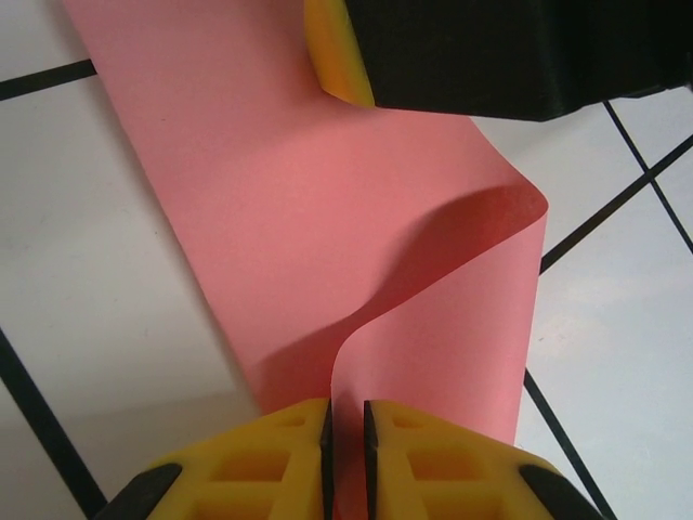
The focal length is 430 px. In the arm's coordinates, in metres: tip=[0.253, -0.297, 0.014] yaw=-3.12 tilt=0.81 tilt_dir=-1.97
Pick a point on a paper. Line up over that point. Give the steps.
Paper: at (325, 217)
Where the gripper would land: (350, 418)
Error right in the picture: about -0.006 m
Error up in the picture: about 0.047 m
Picture right, in the arm's axes = (cos(yaw), sin(yaw)) = (cos(-3.12), sin(-3.12)) = (-1.000, -0.022)
Picture up, in the arm's axes = (-sin(yaw), cos(yaw)) = (0.022, -1.000)
Move = error right * picture right + error up * picture up = -0.006 * (-1.000, -0.022) + 0.047 * (0.022, -1.000) = (0.007, -0.047) m
New position = tip + move = (0.253, -0.297) + (0.007, -0.047) = (0.260, -0.344) m
Distance to move = sqrt(0.007^2 + (-0.047)^2) = 0.048 m
Already lined up (within 0.02 m)? 0.048 >= 0.02, so no
